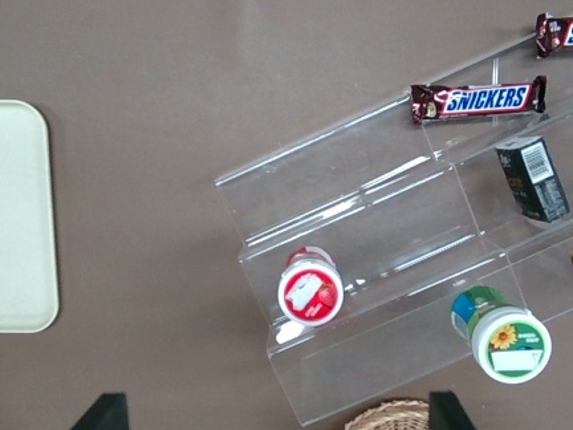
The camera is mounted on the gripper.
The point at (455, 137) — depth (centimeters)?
56.1 centimeters
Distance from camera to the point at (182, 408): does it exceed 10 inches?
Yes
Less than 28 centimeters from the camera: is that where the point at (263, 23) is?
No
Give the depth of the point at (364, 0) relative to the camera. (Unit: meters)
0.555 meters
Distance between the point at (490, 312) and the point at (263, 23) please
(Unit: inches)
15.0 inches
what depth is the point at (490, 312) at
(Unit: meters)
0.350 meters
